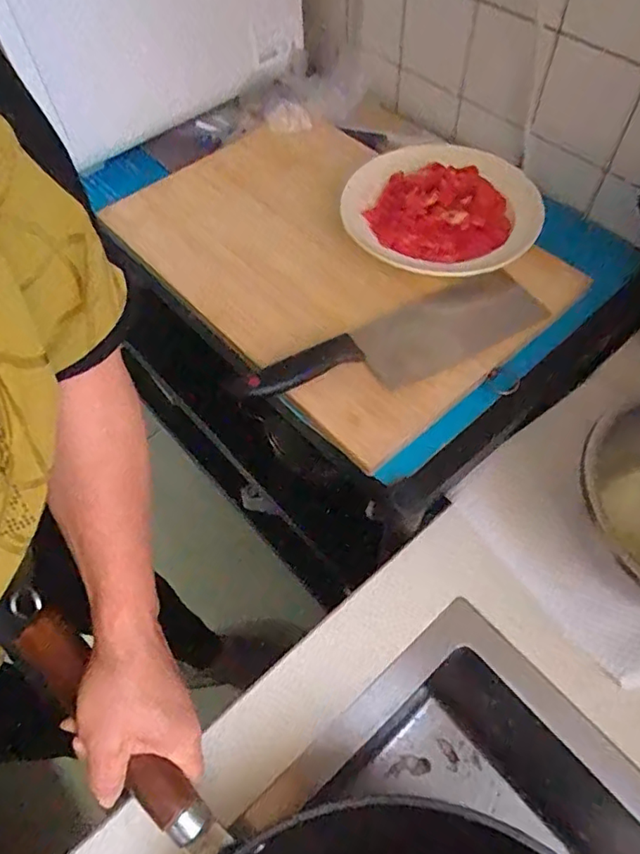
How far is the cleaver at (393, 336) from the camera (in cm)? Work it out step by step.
Opposite edges: (237, 396), (512, 278)
Actual size ≈ 27.0 cm
Size in pixels = √((512 − 237)² + (396 − 278)²) = 299 px
Focal length ≈ 560 px
Depth = focal length × actual size ÷ size in pixels = 560 × 27.0 ÷ 299 = 50.6 cm
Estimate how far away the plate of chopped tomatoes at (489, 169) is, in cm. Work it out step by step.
Opposite edges: (339, 210), (545, 211)
Actual size ≈ 21.2 cm
Size in pixels = √((545 − 339)² + (211 − 210)²) = 206 px
Depth = focal length × actual size ÷ size in pixels = 560 × 21.2 ÷ 206 = 57.6 cm
